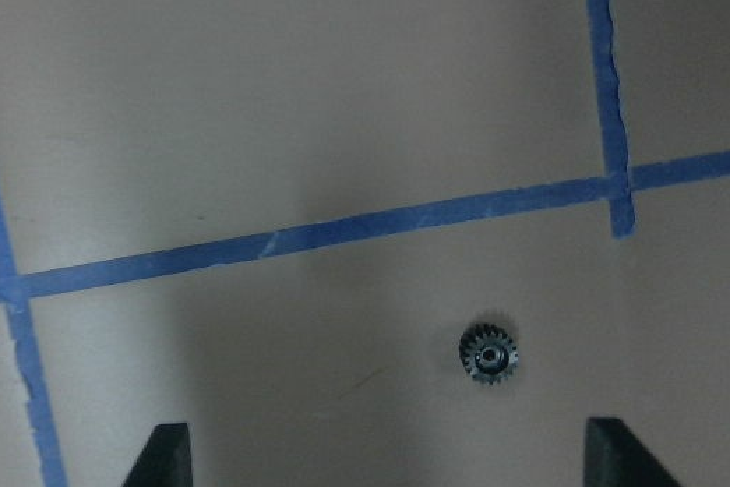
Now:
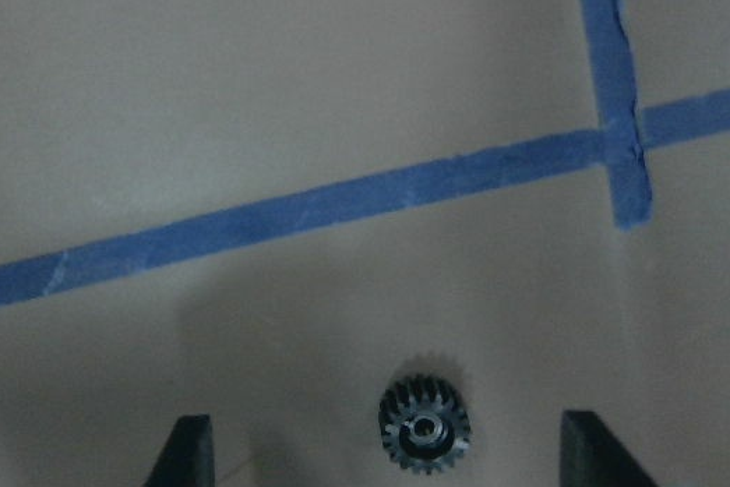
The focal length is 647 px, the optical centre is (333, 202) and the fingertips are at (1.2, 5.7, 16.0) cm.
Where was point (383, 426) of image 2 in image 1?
[464, 352]
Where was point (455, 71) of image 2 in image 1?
[519, 138]
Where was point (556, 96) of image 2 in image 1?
[580, 156]
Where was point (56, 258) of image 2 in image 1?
[269, 236]
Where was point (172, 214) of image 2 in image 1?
[342, 213]
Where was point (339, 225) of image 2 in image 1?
[444, 226]
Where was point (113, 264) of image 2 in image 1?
[304, 242]
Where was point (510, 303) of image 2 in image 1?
[545, 281]
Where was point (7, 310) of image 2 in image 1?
[235, 266]
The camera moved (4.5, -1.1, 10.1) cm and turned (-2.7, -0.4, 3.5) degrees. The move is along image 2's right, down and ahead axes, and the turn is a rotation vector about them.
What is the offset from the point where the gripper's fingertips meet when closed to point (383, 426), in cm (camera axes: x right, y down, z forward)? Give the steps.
In image 1: (464, 352)
Lens distortion: small
With the camera's turn undone = (464, 352) rotated by (2.7, 0.4, -3.5) degrees = (475, 312)
Disparity in y = 312 - 426 = -114 px
Pixels from centre = 312 - 202 = 110 px
Depth = (focal length * move down - pixels from centre * move ahead) / disparity = (647 * (-1.1) - 110 * 10.1) / (-114) = (-711.7 - 1111) / (-114) = -1822.7 / (-114) = 16.0 cm
Right of the camera = (x - centre x) * depth / focal length = (383 - 333) * 16.0 / 647 = 1.2 cm
Down from the camera = (y - centre y) * depth / focal length = (426 - 202) * 16.0 / 647 = 5.5 cm
From the fingertips = (right, down, depth) - fingertips = (1.2, 5.5, 16.0) - (1.2, 5.7, 16.0) = (0.0, -0.2, 0.0) cm
Is that point where the fingertips would close? yes
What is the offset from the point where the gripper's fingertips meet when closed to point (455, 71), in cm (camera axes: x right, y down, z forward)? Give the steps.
In image 1: (519, 138)
Lens distortion: small
With the camera's turn undone = (519, 138) rotated by (2.7, 0.4, -3.5) degrees = (520, 95)
Disparity in x = 520 - 455 = 65 px
Pixels from centre = 520 - 333 = 187 px
Depth = (focal length * move right - pixels from centre * move ahead) / disparity = (647 * 4.5 - 187 * 10.1) / 65 = (2911.5 - 1888.7) / 65 = 1022.8 / 65 = 15.7 cm
Right of the camera = (x - centre x) * depth / focal length = (455 - 333) * 15.7 / 647 = 3.0 cm
Down from the camera = (y - centre y) * depth / focal length = (71 - 202) * 15.7 / 647 = -3.2 cm
From the fingertips = (right, down, depth) - fingertips = (3.0, -3.2, 15.7) - (1.2, 5.7, 16.0) = (1.8, -8.9, -0.3) cm
Is that point where the fingertips would close? no
